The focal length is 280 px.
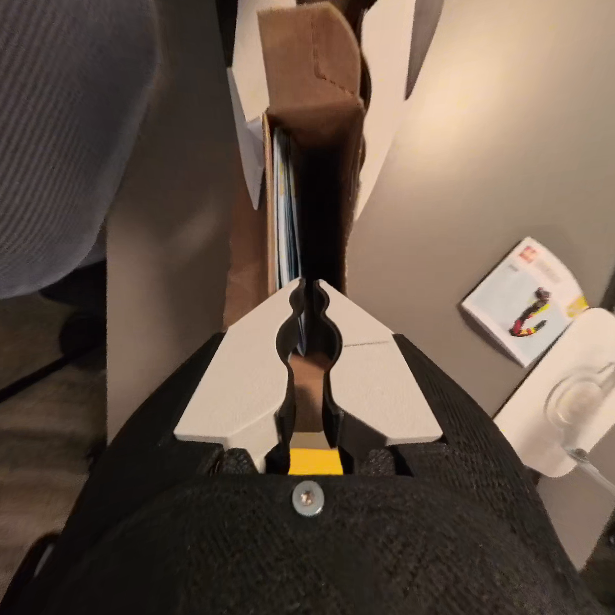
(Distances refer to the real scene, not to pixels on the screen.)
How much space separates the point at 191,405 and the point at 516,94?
39.9 cm

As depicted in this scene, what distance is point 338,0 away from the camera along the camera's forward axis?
0.443 ft

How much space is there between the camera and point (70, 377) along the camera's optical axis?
1050 mm

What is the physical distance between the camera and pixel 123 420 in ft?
1.100

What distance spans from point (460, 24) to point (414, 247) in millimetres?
208

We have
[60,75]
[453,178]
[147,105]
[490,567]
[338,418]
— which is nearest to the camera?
[490,567]

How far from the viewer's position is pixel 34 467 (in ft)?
3.693

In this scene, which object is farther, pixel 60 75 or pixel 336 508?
pixel 60 75

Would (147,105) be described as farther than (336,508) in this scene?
Yes

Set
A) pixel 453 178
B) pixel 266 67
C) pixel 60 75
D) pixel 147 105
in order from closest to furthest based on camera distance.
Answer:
pixel 266 67 < pixel 60 75 < pixel 147 105 < pixel 453 178

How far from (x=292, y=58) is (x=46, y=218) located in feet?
0.637

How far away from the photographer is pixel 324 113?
0.126 m

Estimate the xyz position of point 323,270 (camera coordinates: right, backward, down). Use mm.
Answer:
(11, -188, -25)

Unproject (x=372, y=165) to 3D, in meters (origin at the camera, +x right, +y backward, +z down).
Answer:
(0.037, -0.153, -0.079)

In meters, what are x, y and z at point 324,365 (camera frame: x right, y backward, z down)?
(0.010, -0.149, 0.031)

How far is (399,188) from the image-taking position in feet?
0.957

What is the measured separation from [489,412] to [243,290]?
0.382m

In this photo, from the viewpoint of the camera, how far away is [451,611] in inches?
1.50

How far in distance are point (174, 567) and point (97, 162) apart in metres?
0.271

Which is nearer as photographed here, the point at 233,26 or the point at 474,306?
the point at 233,26

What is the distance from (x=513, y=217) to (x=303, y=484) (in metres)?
0.371

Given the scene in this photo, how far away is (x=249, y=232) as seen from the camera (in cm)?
17.0

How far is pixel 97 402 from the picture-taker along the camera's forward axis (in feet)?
3.547
